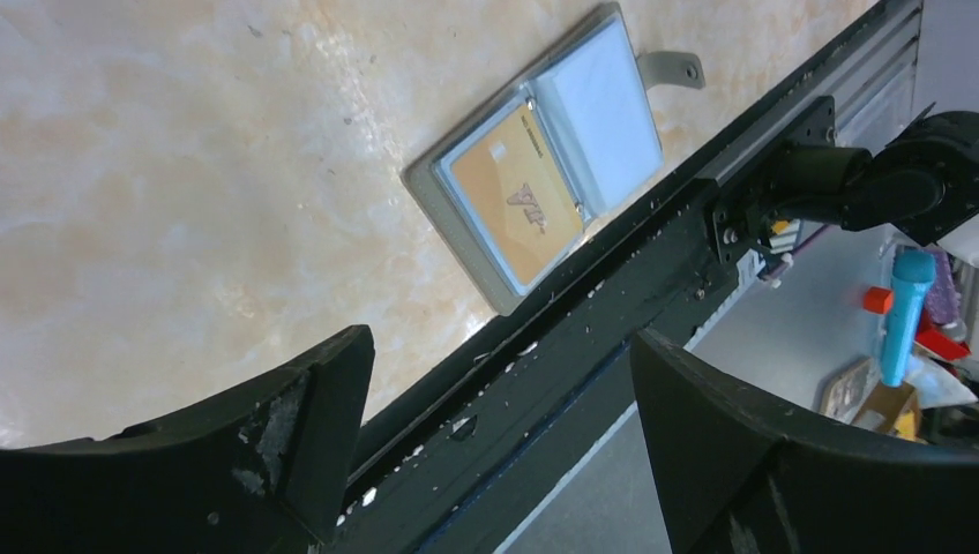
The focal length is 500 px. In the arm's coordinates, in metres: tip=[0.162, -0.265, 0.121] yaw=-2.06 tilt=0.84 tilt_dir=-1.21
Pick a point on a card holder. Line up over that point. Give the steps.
Card holder: pixel (543, 173)
Spot straight below the gripper: (359, 267)
Gap right in the image ≈ 0.101 m
Gap up in the image ≈ 0.039 m
Image right, in the arm's axes = (cos(yaw), sin(yaw)) = (cos(-2.06), sin(-2.06)) = (-0.470, -0.883)
Image up, in the arm's axes = (-sin(yaw), cos(yaw)) = (0.883, -0.470)
Move = gap right × image right + gap up × image up = 0.101 × (-0.470, -0.883) + 0.039 × (0.883, -0.470) = (-0.013, -0.108) m
Target = tip + move = (0.162, -0.265) + (-0.013, -0.108) = (0.149, -0.373) m
Distance to move = √((-0.013)² + (-0.108)²) = 0.109 m
Already lined up (within 0.02 m)? 0.109 ≥ 0.02, so no
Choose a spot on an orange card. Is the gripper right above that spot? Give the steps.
Orange card: pixel (514, 200)
Spot straight below the gripper: (359, 267)
Gap right in the image ≈ 0.082 m
Gap up in the image ≈ 0.027 m
Image right, in the arm's axes = (cos(yaw), sin(yaw)) = (cos(-2.06), sin(-2.06)) = (-0.470, -0.883)
Image up, in the arm's axes = (-sin(yaw), cos(yaw)) = (0.883, -0.470)
Move = gap right × image right + gap up × image up = 0.082 × (-0.470, -0.883) + 0.027 × (0.883, -0.470) = (-0.015, -0.085) m
Target = tip + move = (0.162, -0.265) + (-0.015, -0.085) = (0.147, -0.350) m
Distance to move = √((-0.015)² + (-0.085)²) = 0.086 m
Lined up (within 0.02 m)? 0.086 ≥ 0.02, so no
